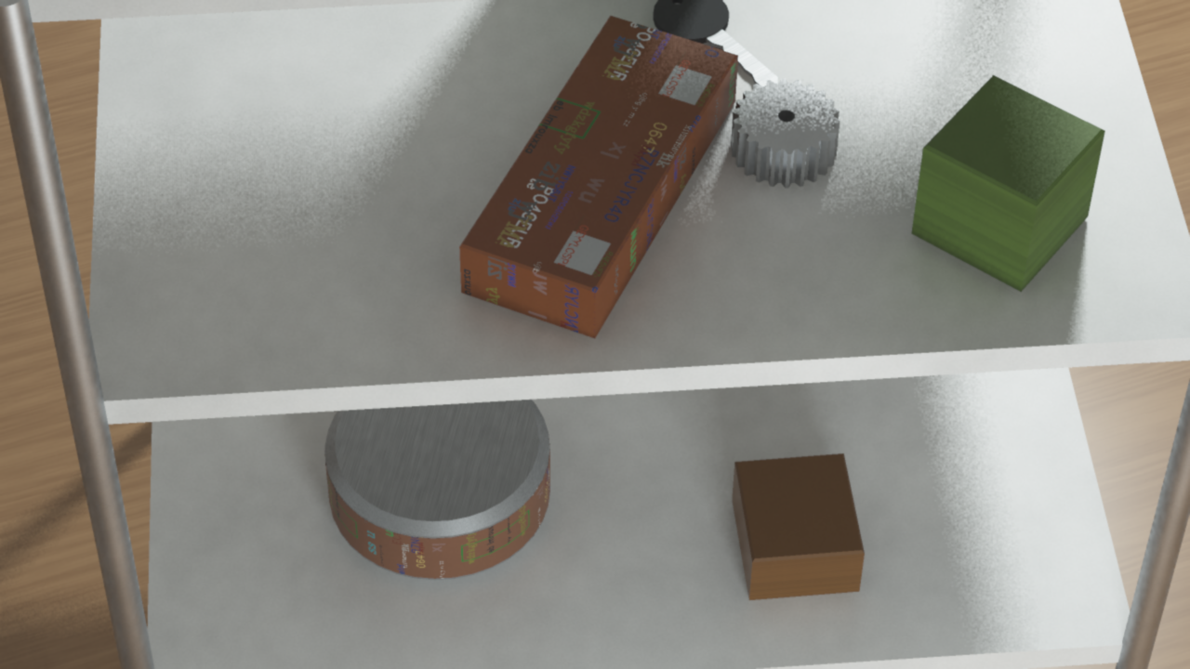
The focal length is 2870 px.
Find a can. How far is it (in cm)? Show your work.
Position in the image: (439, 484)
Edges: (329, 498), (549, 485)
Size in the image = sqrt((549 - 329)^2 + (498 - 485)^2) = 220 px
Real size: about 8.2 cm
Distance = focal length * real size / size in the image = 2870 * 8.2 / 220 = 107.0 cm
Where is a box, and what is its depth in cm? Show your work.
Position in the image: (599, 177)
Edges: (533, 134), (667, 214)
Size in the image = sqrt((667 - 533)^2 + (214 - 134)^2) = 156 px
Real size: about 5.2 cm
Distance = focal length * real size / size in the image = 2870 * 5.2 / 156 = 95.7 cm
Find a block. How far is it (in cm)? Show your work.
Position in the image: (1007, 182)
Edges: (963, 260), (1048, 102)
Size in the image = sqrt((1048 - 963)^2 + (260 - 102)^2) = 179 px
Real size: about 5.9 cm
Distance = focal length * real size / size in the image = 2870 * 5.9 / 179 = 94.6 cm
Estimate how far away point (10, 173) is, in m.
1.48
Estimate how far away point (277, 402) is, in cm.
91.9
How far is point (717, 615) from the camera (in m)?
1.07
